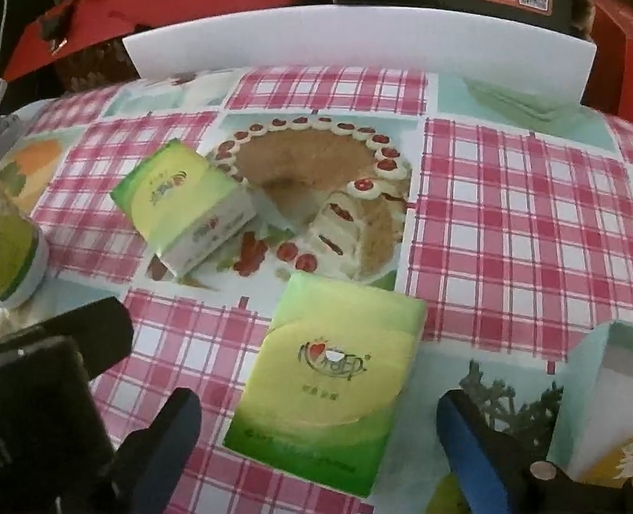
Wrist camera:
Ranking the spot at pixel <340, 407> and the spot at pixel <521, 469> by distance from the camera, which comes out farther? Tell me briefly. The spot at pixel <340, 407> is deeper.
Which is nearer to the camera, would you say: the spot at pixel <279, 501> or the spot at pixel <101, 20>? Tell me briefly. the spot at pixel <279, 501>
The spot at pixel <521, 469> to the spot at pixel <81, 257>, how far, in inches? Tell me briefly. Best guess: 8.5 inches.
Camera-to-spot at pixel <359, 427> range, in inches? Tell me briefly. Around 3.8 inches.
In this image, is the spot at pixel <81, 257> over 3 inches away from the camera? Yes
please estimate depth for the spot at pixel <190, 356>
Measure in inches. Tell me briefly. About 5.5 inches from the camera.
How distant is the spot at pixel <359, 427> from the spot at pixel <340, 407>, in inches? Tell me briefly. Around 0.3 inches, point to point.
Give an estimate of the distance between the spot at pixel <190, 356> and the spot at pixel <101, 20>. Measure in inches. Tell me briefly. I get 16.0 inches.
